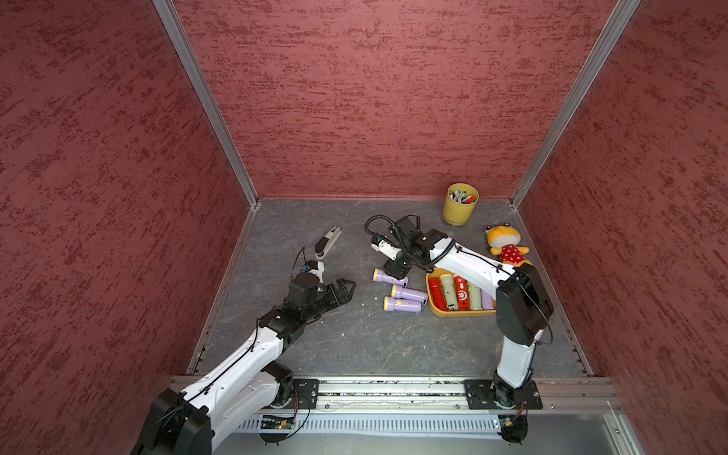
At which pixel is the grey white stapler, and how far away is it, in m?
(333, 235), 1.067 m
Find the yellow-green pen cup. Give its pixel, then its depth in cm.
(460, 201), 105.0 cm
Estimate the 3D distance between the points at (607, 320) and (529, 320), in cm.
48.8
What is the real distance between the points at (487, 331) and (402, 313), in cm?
27.4
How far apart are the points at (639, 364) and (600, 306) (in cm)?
16.3
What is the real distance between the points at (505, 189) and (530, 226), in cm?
19.0
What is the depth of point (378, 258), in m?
1.04
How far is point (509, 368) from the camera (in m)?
0.62
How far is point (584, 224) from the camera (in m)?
0.88
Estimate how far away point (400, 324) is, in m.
0.88
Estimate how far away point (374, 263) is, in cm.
103.2
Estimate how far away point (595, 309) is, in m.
0.82
